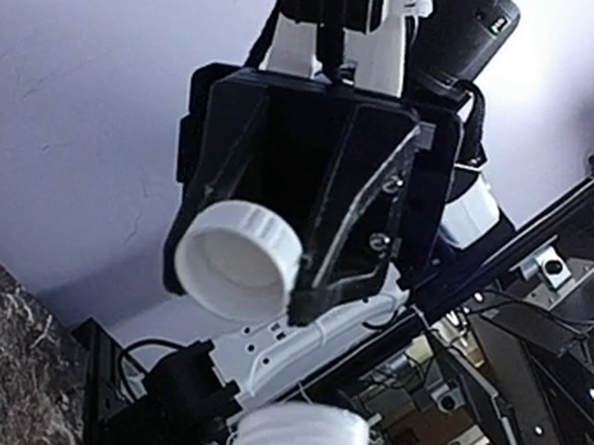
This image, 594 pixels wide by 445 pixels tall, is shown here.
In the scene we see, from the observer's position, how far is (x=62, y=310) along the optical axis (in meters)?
0.729

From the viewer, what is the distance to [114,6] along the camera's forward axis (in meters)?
0.614

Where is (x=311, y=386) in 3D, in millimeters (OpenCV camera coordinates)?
(21, 239, 857)

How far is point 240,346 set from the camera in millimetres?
541

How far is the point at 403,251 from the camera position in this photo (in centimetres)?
22.5

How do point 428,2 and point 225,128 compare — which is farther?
point 428,2

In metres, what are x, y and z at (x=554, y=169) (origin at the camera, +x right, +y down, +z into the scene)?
(0.380, -0.084, 0.834)

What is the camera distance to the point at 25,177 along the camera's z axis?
2.149 feet

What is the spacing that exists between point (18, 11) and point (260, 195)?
521 mm

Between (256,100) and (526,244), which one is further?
(526,244)

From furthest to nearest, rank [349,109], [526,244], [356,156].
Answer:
[526,244] → [349,109] → [356,156]

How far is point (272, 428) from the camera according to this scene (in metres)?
0.098

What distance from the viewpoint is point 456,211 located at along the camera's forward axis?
0.479 m

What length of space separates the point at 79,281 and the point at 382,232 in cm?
60.7

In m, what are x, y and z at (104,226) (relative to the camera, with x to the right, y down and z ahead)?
(-0.233, 0.003, 0.705)

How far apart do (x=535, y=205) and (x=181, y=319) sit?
536 millimetres

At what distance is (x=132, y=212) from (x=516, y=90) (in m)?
0.525

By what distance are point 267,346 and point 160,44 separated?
35.2cm

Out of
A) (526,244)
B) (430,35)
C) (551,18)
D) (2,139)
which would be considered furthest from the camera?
(526,244)

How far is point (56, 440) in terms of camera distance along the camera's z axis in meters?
0.490

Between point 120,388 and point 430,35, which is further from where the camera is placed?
point 120,388

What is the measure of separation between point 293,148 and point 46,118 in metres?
0.523

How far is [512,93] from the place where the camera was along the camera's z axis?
2.519ft
